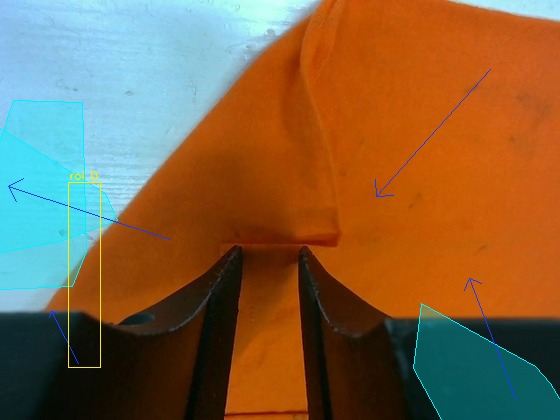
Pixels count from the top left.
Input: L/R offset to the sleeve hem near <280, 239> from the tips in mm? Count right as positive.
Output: +6
